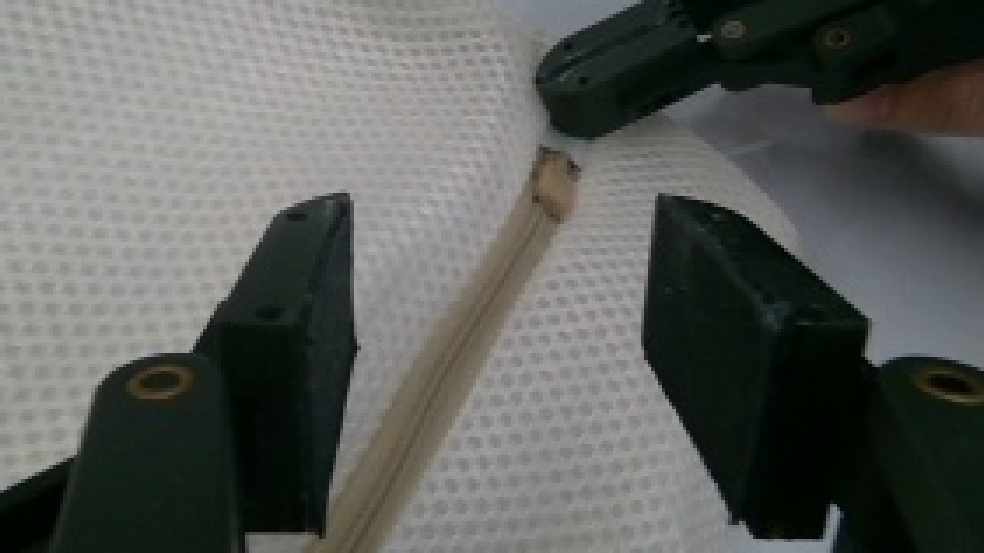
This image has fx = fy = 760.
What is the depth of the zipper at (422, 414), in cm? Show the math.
Actual span ≈ 1.4 cm
Edges: (393, 397), (451, 430)
Span in the image = √((451 - 393)² + (430 - 397)²) = 67 px
Depth = focal length × actual span / span in the image = 760 × 1.4 / 67 = 15.9 cm
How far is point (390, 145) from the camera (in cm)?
18.4
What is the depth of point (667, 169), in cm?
20.6
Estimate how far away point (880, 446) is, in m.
0.069
